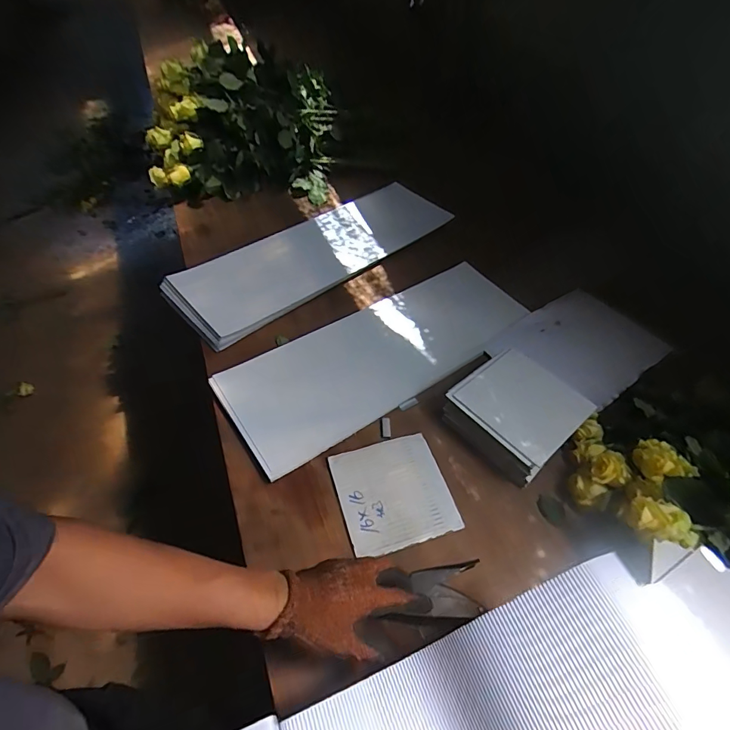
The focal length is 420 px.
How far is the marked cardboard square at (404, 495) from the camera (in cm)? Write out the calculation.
Endpoints: (341, 513), (445, 482)
True span ≈ 15.6 cm
Span in the image = √((445 - 341)² + (513 - 482)²) = 109 px
Distance from the camera = focal length × true span / span in the image = 420 × 15.6 / 109 = 60.1 cm
